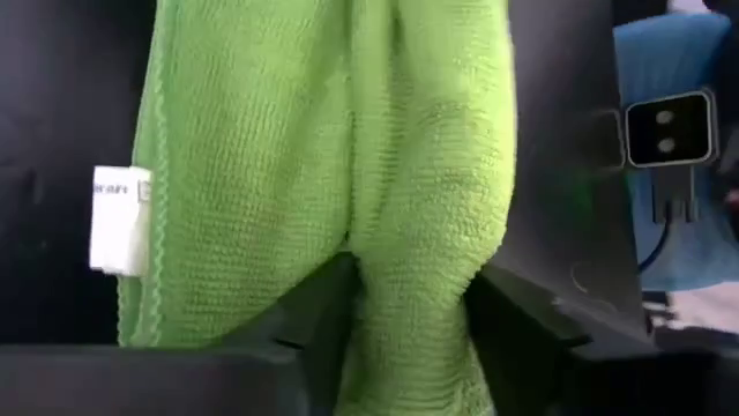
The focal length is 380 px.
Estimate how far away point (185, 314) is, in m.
0.081
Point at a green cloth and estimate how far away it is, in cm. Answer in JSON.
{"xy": [327, 136], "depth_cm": 10.0}
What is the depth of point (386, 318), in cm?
8.6
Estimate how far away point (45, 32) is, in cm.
8.7
